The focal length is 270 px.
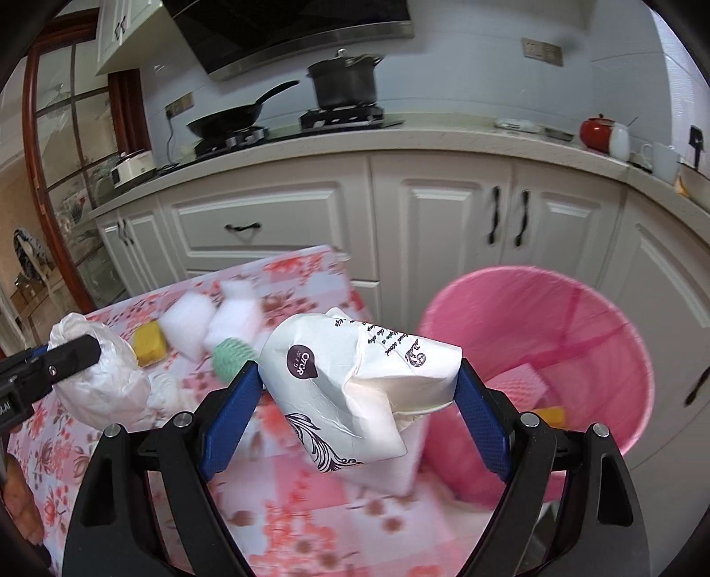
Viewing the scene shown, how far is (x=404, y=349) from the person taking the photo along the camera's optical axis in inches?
3.91

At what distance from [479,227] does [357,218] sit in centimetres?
27.1

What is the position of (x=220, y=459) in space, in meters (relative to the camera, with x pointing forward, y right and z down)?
(0.067, -0.043, 0.053)

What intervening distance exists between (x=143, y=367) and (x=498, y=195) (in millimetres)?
686

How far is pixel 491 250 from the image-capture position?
0.56 meters

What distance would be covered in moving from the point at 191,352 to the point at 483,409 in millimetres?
327

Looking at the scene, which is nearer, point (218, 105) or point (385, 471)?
point (385, 471)

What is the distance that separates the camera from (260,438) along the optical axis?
8.51 inches

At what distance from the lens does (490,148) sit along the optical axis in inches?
15.91

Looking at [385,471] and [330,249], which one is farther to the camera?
[330,249]

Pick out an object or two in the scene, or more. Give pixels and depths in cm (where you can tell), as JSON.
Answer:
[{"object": "crushed white paper cup", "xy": [355, 386], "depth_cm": 9.0}, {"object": "pink bin", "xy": [577, 333], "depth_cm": 24.8}, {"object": "pink cloth", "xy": [519, 381], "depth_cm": 29.6}, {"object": "green mesh ball", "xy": [233, 360]}]

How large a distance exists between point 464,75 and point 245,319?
42.68 inches

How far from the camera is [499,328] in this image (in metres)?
0.32

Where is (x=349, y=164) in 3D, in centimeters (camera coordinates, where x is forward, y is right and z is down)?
(52.6, -1.5, -26.8)

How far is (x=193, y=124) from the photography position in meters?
0.70

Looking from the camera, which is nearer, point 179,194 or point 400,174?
point 400,174

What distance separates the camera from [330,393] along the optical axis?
0.298 ft

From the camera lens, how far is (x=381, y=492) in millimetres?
170
